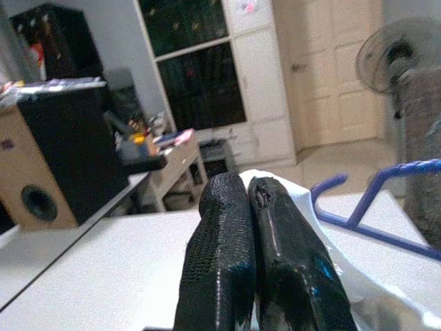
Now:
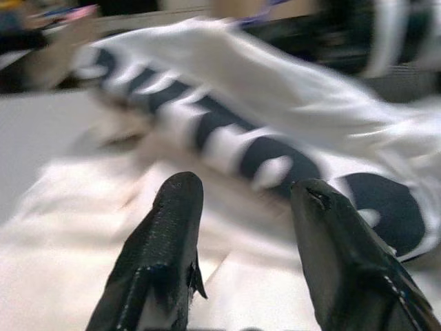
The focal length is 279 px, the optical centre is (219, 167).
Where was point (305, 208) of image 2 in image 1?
on the gripper
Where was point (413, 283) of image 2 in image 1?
on the gripper
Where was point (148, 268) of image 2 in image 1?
on the gripper
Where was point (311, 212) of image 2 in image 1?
on the gripper
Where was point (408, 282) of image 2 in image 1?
on the gripper
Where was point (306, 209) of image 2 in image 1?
on the gripper
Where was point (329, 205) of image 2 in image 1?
on the gripper
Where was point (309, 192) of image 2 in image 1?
on the gripper
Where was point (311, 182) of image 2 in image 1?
on the gripper
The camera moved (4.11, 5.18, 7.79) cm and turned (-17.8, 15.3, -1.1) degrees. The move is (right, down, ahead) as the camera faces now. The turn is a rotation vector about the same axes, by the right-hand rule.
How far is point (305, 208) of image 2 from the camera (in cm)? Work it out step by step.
Same point in image 1: it moves with the camera, so can't triangulate
Estimated depth ≈ 8.6 cm
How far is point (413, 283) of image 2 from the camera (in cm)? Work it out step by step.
Same point in image 1: it moves with the camera, so can't triangulate
Estimated depth ≈ 6.2 cm
